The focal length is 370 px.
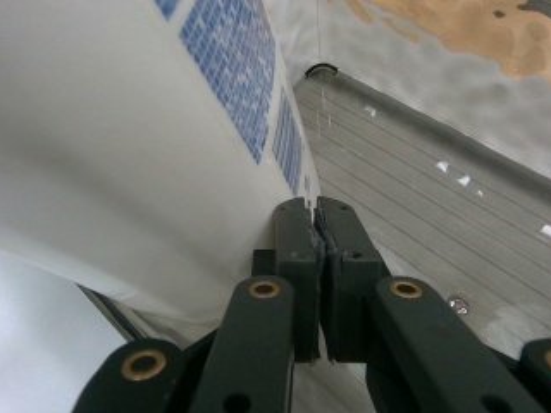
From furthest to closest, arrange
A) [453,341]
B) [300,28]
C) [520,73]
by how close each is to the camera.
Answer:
[300,28]
[520,73]
[453,341]

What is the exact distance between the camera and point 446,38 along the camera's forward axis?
0.149m

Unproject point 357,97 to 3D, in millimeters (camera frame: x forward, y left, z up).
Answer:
(200, -44, 59)

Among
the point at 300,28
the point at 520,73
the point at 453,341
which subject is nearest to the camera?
the point at 453,341

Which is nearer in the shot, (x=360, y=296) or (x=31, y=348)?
(x=360, y=296)

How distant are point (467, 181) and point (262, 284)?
134 mm

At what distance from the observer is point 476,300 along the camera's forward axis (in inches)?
5.79

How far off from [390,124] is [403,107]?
0.013 m

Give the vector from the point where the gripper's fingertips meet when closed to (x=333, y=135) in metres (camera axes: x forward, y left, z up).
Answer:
(0.080, -0.020, 0.045)

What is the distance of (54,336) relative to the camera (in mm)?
167

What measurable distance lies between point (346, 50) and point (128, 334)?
0.567 ft

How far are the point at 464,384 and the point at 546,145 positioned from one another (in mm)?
144

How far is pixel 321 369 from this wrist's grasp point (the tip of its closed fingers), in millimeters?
65

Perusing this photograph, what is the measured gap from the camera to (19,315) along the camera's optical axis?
17.3cm

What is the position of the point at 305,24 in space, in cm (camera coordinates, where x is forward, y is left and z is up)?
(18.9, -1.5, 9.2)

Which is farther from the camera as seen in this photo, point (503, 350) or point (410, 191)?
point (410, 191)

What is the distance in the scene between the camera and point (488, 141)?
17.3cm

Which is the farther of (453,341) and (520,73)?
(520,73)

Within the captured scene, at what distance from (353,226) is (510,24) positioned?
9.8cm

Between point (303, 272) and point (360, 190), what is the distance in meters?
0.105

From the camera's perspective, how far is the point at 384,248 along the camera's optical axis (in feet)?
0.531

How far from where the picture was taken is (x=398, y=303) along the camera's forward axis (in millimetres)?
67

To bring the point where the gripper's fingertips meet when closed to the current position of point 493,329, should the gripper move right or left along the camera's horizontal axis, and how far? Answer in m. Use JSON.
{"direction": "right", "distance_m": 0.074}

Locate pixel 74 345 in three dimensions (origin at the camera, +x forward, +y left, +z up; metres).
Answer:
(0.164, 0.088, -0.061)

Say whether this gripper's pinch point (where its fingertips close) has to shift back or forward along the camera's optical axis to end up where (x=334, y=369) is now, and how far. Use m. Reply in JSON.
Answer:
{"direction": "forward", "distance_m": 0.032}

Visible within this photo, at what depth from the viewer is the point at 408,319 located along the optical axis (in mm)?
63

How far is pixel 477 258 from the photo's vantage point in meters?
0.154
